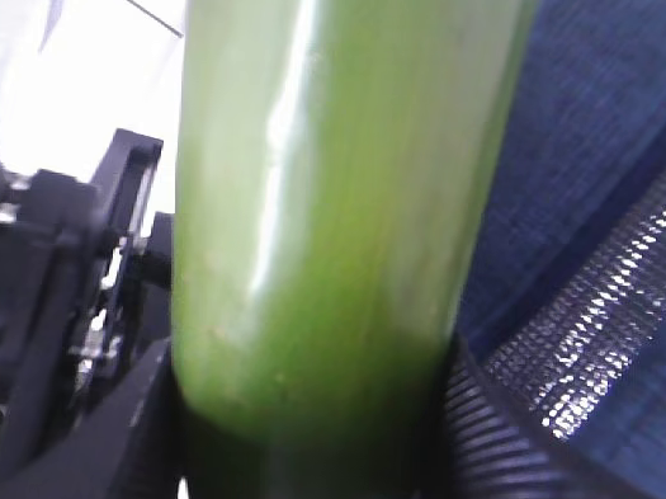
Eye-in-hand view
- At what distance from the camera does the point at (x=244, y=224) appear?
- roughly 8.0cm
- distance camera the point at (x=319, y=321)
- roughly 8.3cm
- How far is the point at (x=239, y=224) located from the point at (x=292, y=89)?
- roughly 1.9cm
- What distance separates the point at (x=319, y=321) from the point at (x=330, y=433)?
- roughly 1.8cm
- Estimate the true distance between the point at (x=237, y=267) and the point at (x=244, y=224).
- roughly 0.6cm
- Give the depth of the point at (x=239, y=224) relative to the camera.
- roughly 8.1cm
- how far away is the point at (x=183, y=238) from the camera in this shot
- roughly 9.1cm
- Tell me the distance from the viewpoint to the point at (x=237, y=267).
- roughly 8.3cm
